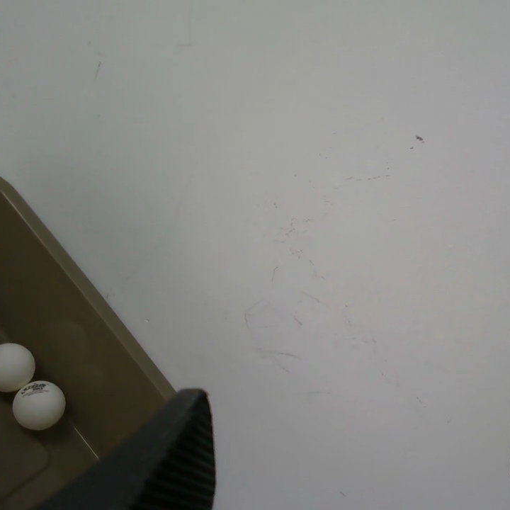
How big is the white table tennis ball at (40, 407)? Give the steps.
Actual span ≈ 3.9 cm
Edges: (21, 388), (55, 422)
Span in pixels = √((55 - 21)² + (422 - 388)²) = 48 px
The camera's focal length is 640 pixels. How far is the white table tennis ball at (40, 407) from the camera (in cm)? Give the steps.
Depth = focal length · actual span / span in pixels = 640 · 3.9 / 48 = 52.0 cm
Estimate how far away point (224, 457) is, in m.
0.567
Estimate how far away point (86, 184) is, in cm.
54.1
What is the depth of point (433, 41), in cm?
40.7
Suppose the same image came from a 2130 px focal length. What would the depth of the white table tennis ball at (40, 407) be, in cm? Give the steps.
Depth = focal length · actual span / span in pixels = 2130 · 3.9 / 48 = 173.1 cm
